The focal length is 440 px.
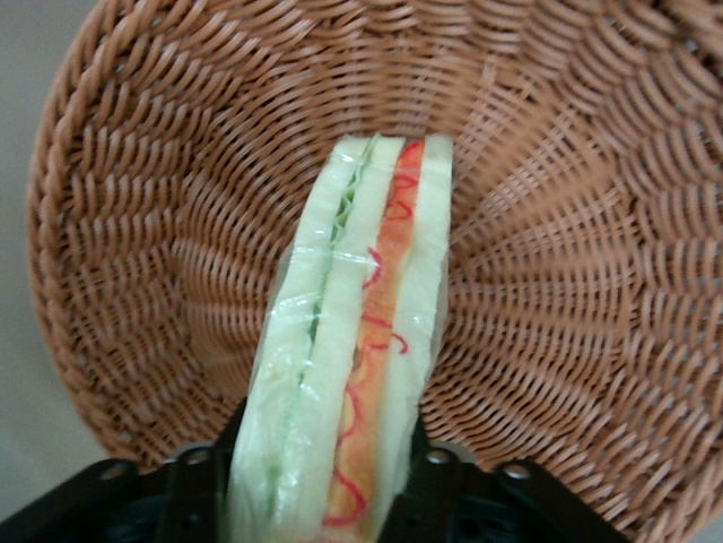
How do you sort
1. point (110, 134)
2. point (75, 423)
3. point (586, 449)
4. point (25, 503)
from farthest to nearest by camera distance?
point (25, 503), point (75, 423), point (586, 449), point (110, 134)

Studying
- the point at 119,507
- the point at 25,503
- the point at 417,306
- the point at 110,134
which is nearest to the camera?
the point at 119,507

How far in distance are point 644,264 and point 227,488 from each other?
17.8 centimetres

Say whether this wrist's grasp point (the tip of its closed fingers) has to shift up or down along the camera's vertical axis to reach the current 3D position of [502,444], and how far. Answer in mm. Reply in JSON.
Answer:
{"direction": "down", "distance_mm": 31}

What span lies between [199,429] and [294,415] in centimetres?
13.2

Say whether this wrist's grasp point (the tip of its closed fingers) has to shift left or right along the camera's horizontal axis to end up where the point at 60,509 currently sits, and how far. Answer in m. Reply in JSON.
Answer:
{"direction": "left", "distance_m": 0.054}

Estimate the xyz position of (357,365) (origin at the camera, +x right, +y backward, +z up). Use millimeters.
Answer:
(-2, -124, -25)

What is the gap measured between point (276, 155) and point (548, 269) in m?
0.13

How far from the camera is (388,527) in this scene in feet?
0.27

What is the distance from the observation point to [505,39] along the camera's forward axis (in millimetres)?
161

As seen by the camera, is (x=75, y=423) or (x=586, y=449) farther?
(x=75, y=423)

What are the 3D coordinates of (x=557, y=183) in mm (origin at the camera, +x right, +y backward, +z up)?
(80, -180, 39)

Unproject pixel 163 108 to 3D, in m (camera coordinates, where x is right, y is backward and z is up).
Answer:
(-0.082, -0.178, 0.069)

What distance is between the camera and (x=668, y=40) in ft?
0.43

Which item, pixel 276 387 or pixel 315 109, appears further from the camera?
pixel 315 109

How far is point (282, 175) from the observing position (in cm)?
19.8

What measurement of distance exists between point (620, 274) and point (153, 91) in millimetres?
206

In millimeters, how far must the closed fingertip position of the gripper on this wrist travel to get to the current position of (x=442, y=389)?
71

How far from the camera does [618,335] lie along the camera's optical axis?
0.632 ft

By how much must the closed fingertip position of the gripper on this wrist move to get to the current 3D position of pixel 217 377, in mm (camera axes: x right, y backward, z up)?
(-66, -68, 0)

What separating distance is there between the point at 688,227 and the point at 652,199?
0.65 inches

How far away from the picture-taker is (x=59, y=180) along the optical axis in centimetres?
16.7

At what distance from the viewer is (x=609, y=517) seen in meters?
0.18

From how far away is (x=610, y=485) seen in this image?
0.19 meters

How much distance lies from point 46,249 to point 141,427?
3.63 inches

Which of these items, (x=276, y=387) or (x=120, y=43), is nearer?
(x=276, y=387)

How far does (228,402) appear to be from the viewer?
0.764 feet
